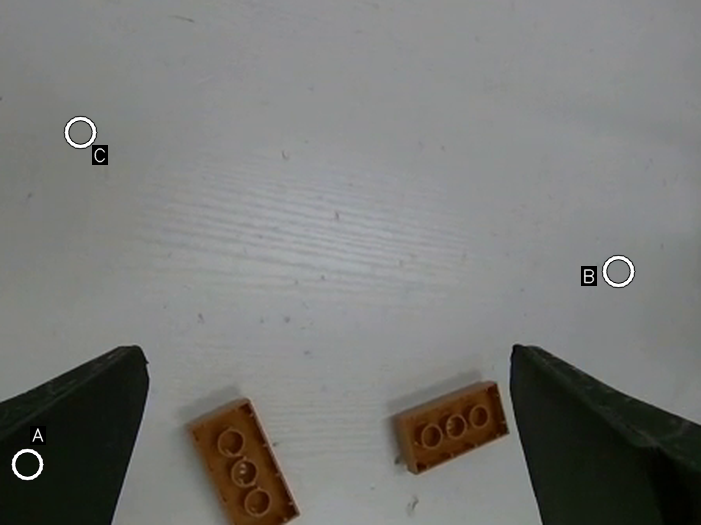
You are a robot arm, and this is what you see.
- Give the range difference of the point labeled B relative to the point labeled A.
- ~0.310 m
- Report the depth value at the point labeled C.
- ~0.283 m
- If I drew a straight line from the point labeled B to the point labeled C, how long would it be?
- ~0.331 m
